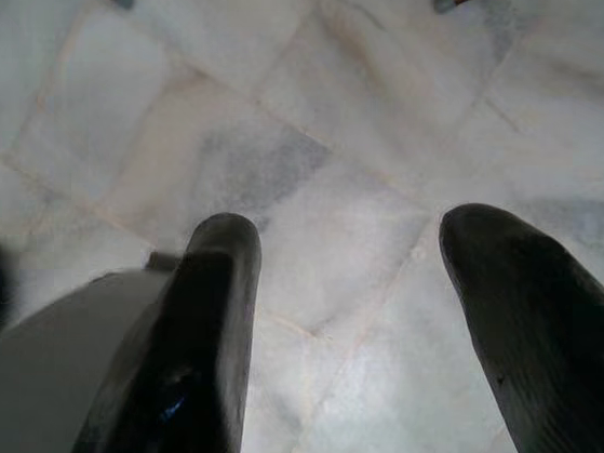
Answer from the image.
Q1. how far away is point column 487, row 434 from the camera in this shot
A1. Around 26.6 inches

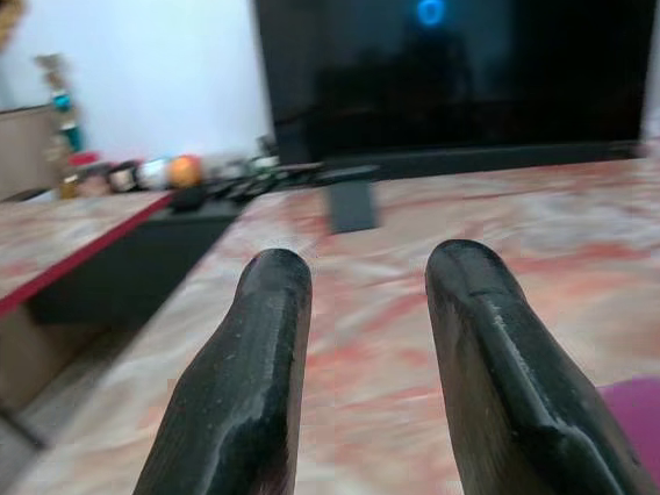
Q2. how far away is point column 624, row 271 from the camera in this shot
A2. Around 16.8 inches

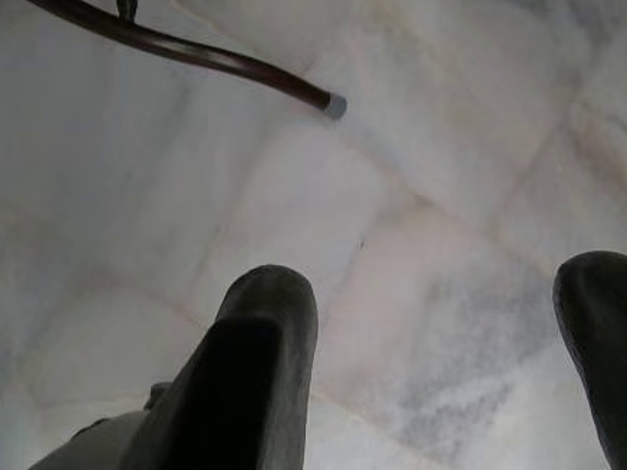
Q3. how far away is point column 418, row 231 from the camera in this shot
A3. Around 25.6 inches

